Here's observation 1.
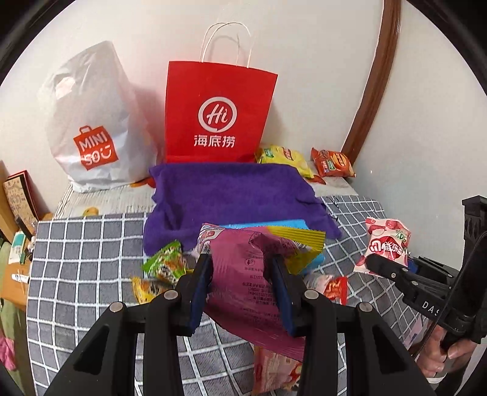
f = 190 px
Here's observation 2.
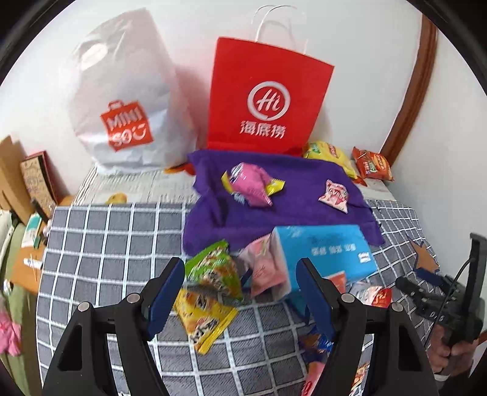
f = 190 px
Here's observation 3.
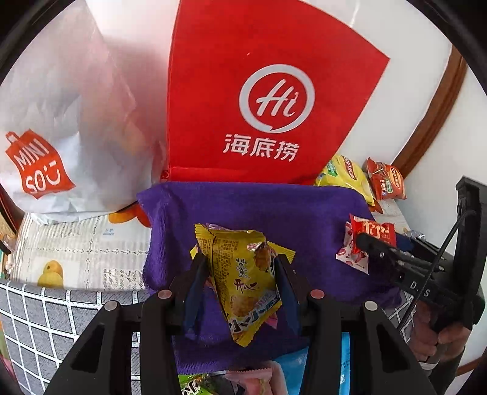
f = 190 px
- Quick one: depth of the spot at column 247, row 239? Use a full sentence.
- The spot at column 247, row 239 appears at a camera distance of 9.8 centimetres.
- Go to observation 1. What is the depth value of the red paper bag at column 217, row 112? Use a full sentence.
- Along the camera's viewing axis, the red paper bag at column 217, row 112 is 36.4 centimetres out.
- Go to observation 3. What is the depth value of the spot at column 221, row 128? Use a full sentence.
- The depth at the spot at column 221, row 128 is 19.1 centimetres.
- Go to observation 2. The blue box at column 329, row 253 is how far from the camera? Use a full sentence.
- Looking through the camera, the blue box at column 329, row 253 is about 21.7 centimetres away.
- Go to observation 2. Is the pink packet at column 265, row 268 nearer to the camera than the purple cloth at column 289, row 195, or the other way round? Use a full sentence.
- Between the purple cloth at column 289, row 195 and the pink packet at column 265, row 268, the one that comes first in depth is the pink packet.
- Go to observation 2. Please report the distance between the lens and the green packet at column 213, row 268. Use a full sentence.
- The photo places the green packet at column 213, row 268 at a depth of 19.6 centimetres.
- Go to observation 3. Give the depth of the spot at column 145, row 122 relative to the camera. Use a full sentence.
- The z-distance from the camera to the spot at column 145, row 122 is 19.3 centimetres.
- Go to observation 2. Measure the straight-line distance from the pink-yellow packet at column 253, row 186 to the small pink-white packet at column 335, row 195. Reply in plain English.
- Straight-line distance, the pink-yellow packet at column 253, row 186 to the small pink-white packet at column 335, row 195: 20.3 centimetres.
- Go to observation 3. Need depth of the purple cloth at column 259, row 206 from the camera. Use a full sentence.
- The purple cloth at column 259, row 206 sits 26.3 centimetres from the camera.
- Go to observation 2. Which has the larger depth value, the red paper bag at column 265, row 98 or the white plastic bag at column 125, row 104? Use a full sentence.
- Between the white plastic bag at column 125, row 104 and the red paper bag at column 265, row 98, the one that lies farther from the camera is the red paper bag.
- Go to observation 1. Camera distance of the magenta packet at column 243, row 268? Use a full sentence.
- The z-distance from the camera to the magenta packet at column 243, row 268 is 9.5 centimetres.
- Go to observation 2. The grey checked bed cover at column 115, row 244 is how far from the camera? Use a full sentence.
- Along the camera's viewing axis, the grey checked bed cover at column 115, row 244 is 23.1 centimetres out.
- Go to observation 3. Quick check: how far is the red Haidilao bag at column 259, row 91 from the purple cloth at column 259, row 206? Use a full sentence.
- In the real scene, the red Haidilao bag at column 259, row 91 and the purple cloth at column 259, row 206 are separated by 15.4 centimetres, point to point.
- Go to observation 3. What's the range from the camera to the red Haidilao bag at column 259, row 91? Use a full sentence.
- In camera coordinates, the red Haidilao bag at column 259, row 91 has a depth of 15.9 centimetres.
